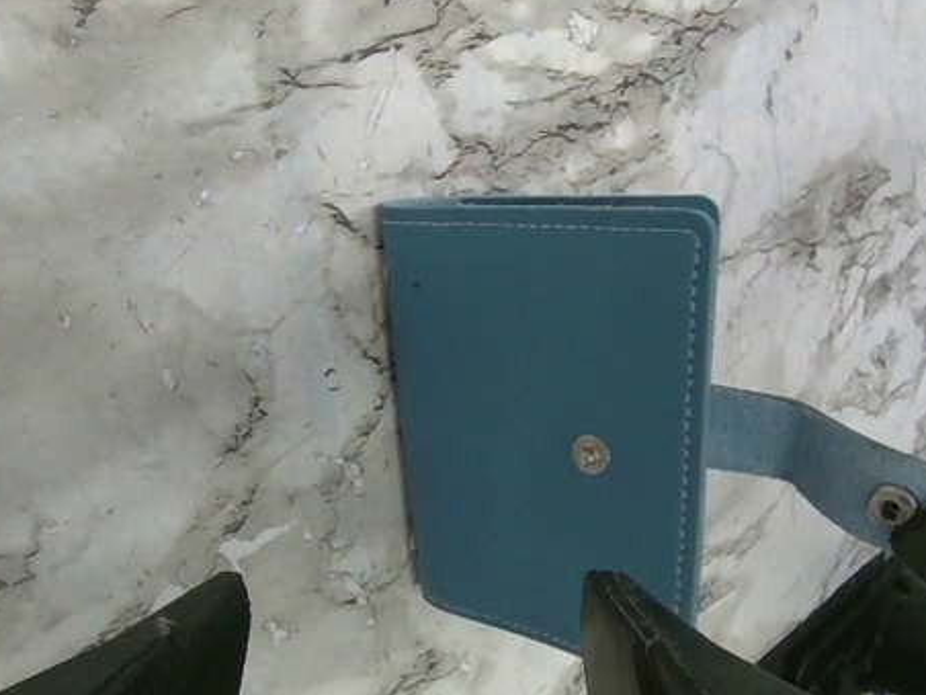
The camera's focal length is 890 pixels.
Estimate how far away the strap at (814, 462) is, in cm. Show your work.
True size ≈ 4.4 cm
Opposite edges: (709, 413), (916, 511)
Size in pixels = √((916 − 709)² + (511 − 413)²) = 229 px
Distance from the camera = focal length × true size ÷ size in pixels = 890 × 4.4 ÷ 229 = 17.1 cm
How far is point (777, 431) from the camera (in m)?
0.182
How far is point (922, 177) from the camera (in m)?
0.399
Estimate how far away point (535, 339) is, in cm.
18.8
